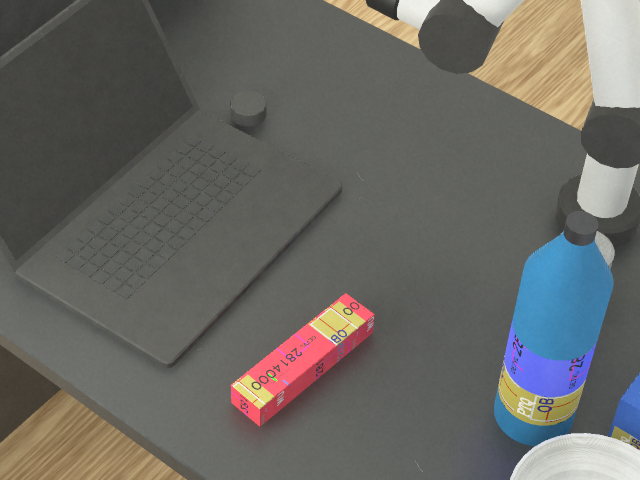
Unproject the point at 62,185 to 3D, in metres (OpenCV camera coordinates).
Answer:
(-0.313, -0.066, 1.613)

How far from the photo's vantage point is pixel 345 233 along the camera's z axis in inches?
64.69

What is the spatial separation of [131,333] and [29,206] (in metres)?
0.207

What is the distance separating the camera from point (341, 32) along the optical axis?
1.903m

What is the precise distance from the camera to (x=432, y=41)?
145.9 cm

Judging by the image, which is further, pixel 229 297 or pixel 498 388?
pixel 229 297

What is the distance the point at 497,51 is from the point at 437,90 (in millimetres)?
1142

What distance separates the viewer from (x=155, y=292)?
1.557 meters

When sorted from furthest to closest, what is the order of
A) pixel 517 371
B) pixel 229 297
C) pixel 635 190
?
1. pixel 635 190
2. pixel 229 297
3. pixel 517 371

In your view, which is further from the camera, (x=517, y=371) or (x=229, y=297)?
(x=229, y=297)

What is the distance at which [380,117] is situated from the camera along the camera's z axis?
1.786m

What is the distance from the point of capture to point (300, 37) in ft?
6.211

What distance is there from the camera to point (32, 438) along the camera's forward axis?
2222 millimetres

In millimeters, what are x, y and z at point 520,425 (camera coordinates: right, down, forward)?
(215, 199, 1423)

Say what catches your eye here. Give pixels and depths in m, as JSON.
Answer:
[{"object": "box", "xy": [302, 359], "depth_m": 1.468}]

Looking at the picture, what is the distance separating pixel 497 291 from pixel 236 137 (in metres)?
0.404

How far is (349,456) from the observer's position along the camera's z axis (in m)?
1.427

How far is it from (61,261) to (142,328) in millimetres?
145
